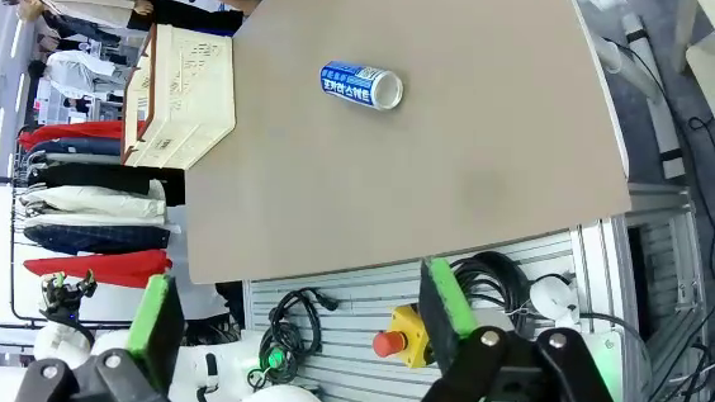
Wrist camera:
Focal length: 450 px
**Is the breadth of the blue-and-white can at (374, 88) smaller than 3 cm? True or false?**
False

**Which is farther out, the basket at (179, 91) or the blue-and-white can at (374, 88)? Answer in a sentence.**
From the camera's viewpoint, the farther of the basket at (179, 91) and the blue-and-white can at (374, 88) is the basket.

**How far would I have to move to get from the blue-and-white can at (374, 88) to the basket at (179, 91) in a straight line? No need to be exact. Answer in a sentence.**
Going straight from the blue-and-white can at (374, 88) to the basket at (179, 91) covers 58 cm.

